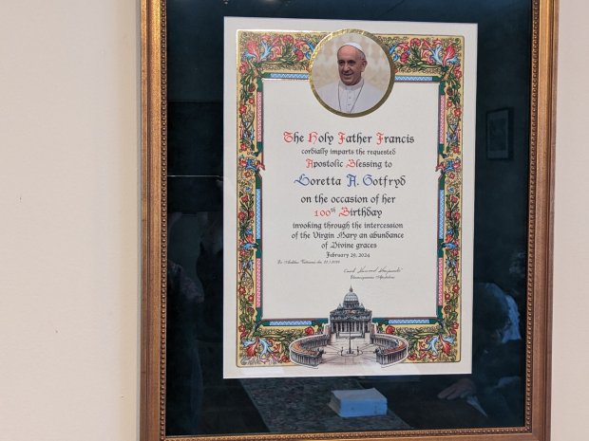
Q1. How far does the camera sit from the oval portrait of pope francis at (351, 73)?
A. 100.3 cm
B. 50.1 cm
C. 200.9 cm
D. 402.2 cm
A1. A. 100.3 cm

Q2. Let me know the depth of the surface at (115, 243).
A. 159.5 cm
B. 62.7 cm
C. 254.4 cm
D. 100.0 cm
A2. D. 100.0 cm

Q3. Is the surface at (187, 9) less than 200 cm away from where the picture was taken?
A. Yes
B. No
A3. A. Yes

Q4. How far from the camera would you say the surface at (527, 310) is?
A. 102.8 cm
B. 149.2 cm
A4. A. 102.8 cm

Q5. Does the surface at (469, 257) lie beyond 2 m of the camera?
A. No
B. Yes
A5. A. No

